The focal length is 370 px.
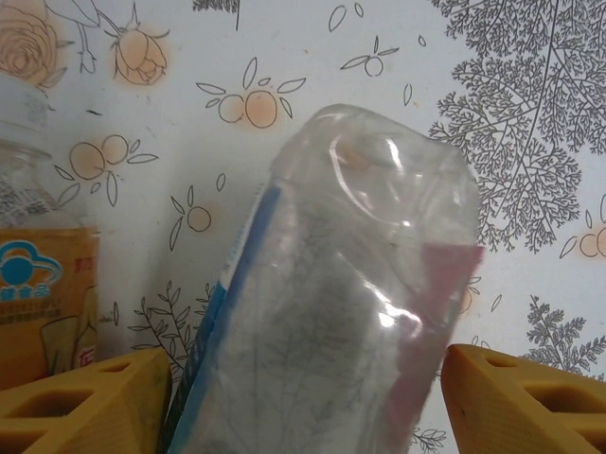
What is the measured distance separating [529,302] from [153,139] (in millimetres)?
143

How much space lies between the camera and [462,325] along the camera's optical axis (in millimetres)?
131

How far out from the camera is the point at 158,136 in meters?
0.12

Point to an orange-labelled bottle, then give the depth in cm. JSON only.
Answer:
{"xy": [43, 294], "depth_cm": 8.5}

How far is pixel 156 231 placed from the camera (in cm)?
12.6

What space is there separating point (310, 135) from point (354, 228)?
35mm

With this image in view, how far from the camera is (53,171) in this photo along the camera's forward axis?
0.406 feet

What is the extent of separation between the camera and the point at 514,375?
0.07 m

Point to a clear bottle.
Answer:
[21, 175]

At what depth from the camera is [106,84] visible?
124 mm

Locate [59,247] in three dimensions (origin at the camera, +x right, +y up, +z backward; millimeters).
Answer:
(-57, -5, -88)

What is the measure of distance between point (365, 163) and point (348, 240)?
0.088 ft

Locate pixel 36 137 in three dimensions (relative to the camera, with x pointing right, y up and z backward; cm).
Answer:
(-6.7, 2.3, -9.5)

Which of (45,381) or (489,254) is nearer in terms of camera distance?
(45,381)

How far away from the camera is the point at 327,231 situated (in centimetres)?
12.8

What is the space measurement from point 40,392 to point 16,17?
0.12 meters

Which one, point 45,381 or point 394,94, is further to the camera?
point 394,94

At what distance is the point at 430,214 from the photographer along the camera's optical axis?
0.421 feet

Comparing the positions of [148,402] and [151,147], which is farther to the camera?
[151,147]
